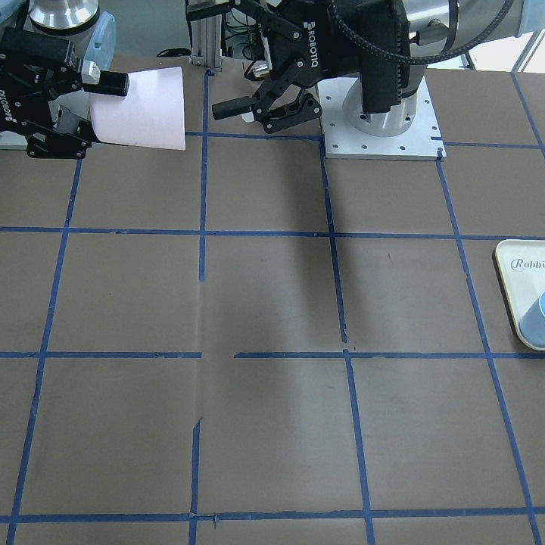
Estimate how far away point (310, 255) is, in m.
0.956
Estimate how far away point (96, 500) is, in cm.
73.8
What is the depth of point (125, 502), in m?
0.740
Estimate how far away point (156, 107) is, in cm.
47.5
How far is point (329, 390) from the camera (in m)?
0.831
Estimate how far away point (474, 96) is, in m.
1.180
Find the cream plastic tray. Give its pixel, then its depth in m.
(527, 269), 0.959 m
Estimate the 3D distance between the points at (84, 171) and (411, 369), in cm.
70.8
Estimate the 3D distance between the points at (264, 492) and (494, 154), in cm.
82.4
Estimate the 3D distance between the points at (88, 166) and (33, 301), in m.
0.304
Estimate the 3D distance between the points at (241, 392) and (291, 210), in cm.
36.6
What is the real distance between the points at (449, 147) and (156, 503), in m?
0.881
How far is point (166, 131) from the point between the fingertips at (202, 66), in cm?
6.9
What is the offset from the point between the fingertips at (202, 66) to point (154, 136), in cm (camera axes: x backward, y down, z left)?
-0.6, 6.4, 4.5
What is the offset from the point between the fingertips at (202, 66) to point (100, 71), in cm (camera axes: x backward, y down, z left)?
2.1, 1.3, 8.9
